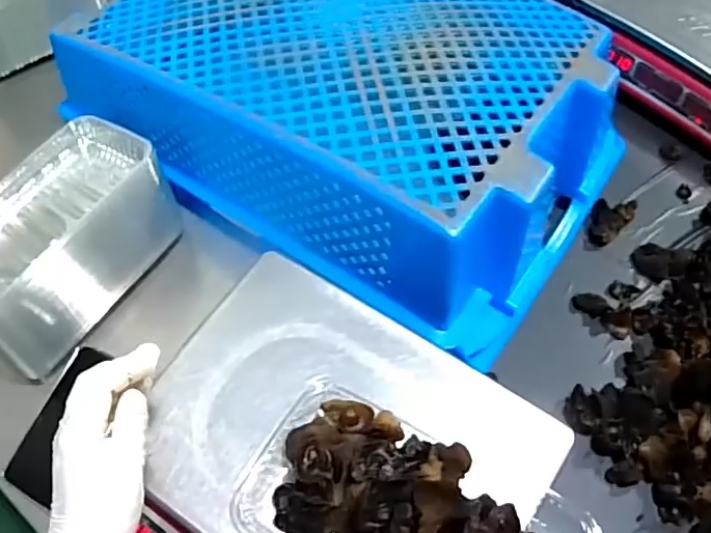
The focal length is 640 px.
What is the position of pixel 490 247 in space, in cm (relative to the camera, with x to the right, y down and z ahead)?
(11.3, -1.8, 52.8)

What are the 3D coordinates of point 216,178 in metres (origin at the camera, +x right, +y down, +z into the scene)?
(-0.139, -0.091, 0.634)

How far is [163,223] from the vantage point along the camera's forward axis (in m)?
0.609

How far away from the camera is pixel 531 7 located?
63.3 centimetres

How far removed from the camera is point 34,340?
54.4 centimetres

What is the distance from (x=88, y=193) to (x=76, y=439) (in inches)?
12.79

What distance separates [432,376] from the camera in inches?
18.45

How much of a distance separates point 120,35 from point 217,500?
0.479 m

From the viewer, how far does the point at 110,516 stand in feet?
1.023

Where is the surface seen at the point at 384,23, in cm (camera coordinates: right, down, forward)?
(3.5, -24.4, 60.6)

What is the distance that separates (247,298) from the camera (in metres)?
0.510

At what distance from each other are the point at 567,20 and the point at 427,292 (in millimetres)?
343

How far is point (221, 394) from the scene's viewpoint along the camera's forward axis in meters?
0.460

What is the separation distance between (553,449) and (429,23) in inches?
16.28

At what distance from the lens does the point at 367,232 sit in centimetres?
54.7

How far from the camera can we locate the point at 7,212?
566 millimetres
